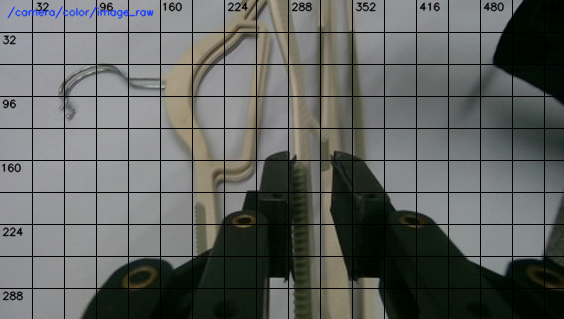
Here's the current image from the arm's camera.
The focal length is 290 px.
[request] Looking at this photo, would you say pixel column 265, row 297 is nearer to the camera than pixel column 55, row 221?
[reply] yes
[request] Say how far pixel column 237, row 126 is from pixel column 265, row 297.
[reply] It's about 168 millimetres.
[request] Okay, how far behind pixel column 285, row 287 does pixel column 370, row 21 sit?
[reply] Something like 129 millimetres.
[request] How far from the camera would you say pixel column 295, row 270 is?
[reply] 84 millimetres or so.
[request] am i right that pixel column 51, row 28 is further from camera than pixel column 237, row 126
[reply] yes
